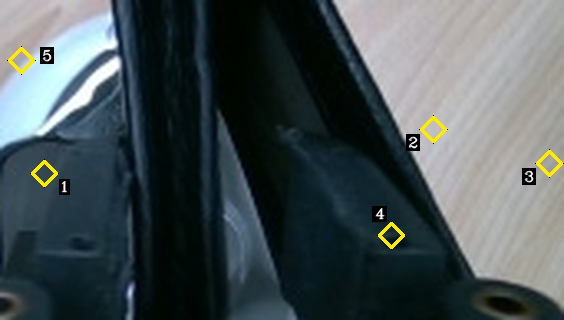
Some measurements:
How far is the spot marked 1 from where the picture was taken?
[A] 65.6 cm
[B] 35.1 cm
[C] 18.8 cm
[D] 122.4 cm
C
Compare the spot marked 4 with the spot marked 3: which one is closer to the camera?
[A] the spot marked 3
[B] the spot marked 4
B
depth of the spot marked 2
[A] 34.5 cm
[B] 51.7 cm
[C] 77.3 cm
A
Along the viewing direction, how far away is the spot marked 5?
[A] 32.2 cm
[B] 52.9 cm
A
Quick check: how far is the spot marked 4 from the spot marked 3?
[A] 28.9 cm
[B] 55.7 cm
A
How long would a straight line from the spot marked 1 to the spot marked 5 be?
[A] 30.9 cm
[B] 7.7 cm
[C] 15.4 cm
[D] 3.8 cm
C
